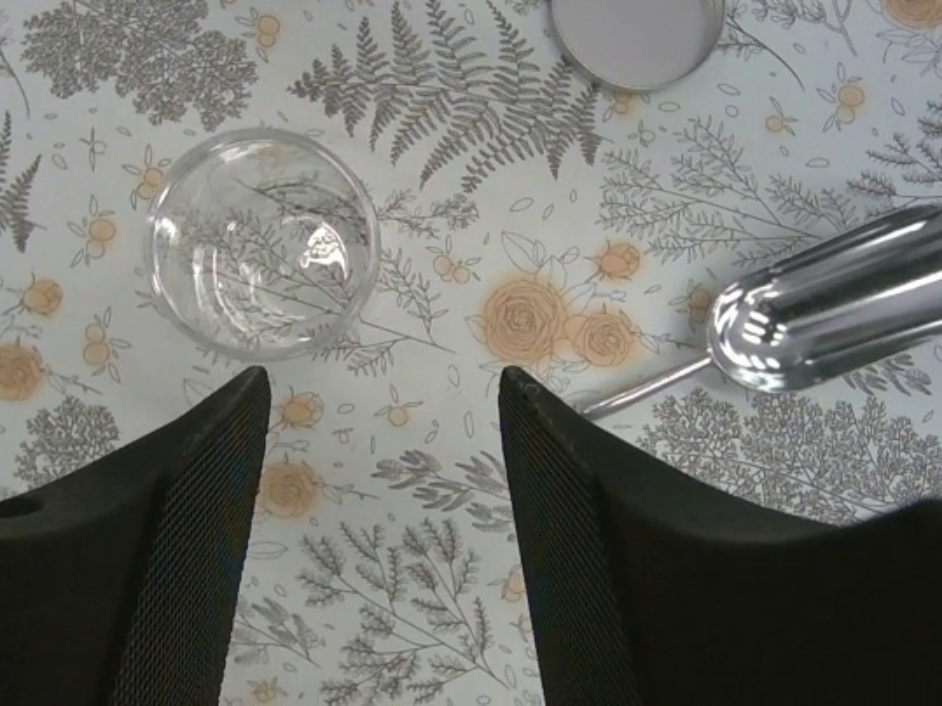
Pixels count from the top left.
How far does the TCP still need to travel forward to reach the level of the metal scoop seen at (855, 299)?
Answer: 4.3 inches
Q: lateral offset of the metal scoop seen at (855, 299) from the end effector's fingertips.
Answer: right 8.0 inches
